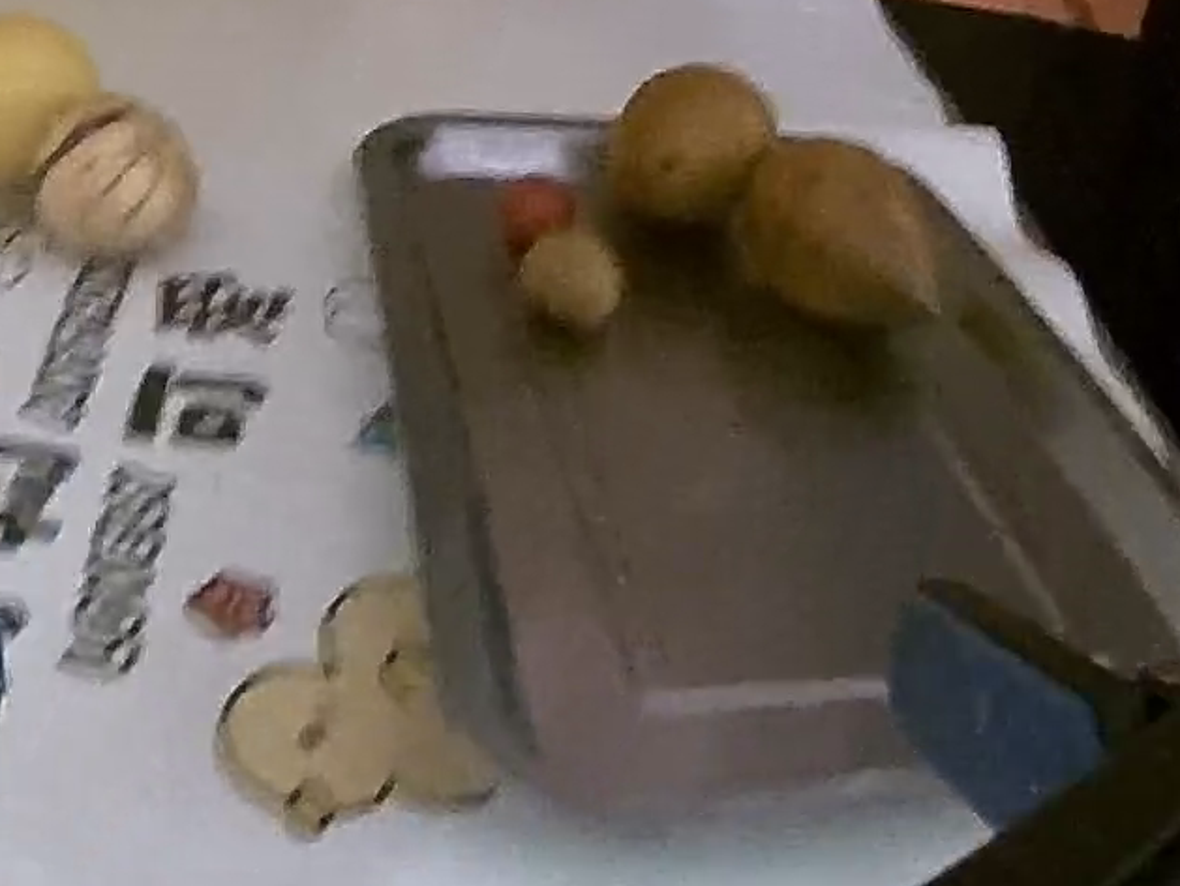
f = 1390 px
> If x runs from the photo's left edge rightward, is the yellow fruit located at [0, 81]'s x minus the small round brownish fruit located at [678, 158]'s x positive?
No.
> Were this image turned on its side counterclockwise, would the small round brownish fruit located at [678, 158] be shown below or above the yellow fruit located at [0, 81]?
Above.
